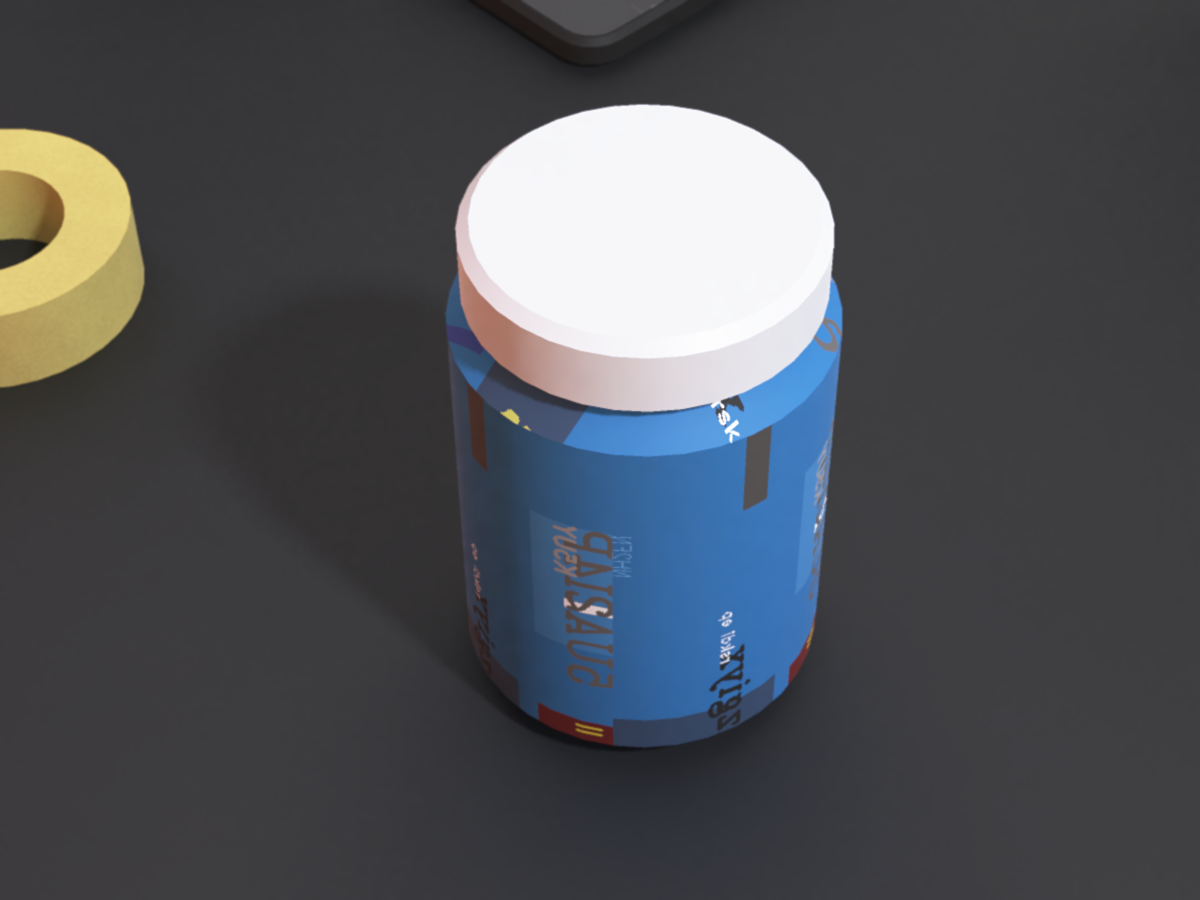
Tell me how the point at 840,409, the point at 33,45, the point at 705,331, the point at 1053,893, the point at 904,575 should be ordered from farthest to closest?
1. the point at 33,45
2. the point at 840,409
3. the point at 904,575
4. the point at 1053,893
5. the point at 705,331

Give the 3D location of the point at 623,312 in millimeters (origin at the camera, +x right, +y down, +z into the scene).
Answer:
(3, -20, 343)

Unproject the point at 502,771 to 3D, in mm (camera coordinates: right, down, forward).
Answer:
(-17, 56, 408)

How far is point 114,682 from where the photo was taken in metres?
0.42

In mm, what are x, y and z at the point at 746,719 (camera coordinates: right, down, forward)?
(25, 47, 407)

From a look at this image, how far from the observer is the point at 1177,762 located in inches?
16.06

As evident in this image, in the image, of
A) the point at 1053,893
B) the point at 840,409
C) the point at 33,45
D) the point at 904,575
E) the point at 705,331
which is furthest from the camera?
the point at 33,45

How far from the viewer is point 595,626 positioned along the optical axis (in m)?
0.38

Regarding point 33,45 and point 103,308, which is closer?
point 103,308

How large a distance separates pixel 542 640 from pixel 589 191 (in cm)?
7.7

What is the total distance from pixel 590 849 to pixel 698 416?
3.42 inches

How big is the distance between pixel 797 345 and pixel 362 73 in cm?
21.9

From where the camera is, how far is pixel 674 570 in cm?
37.0

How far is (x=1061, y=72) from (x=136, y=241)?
0.699ft

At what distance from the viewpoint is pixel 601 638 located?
15.09 inches

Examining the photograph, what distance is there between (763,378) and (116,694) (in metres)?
0.14

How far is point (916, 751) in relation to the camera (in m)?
0.41

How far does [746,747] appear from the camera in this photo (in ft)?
1.35

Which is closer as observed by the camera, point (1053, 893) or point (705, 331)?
point (705, 331)

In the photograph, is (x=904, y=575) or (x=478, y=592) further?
(x=904, y=575)

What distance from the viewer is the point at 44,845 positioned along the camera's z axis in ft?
1.30

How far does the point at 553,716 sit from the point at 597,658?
21mm

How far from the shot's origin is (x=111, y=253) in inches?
18.57
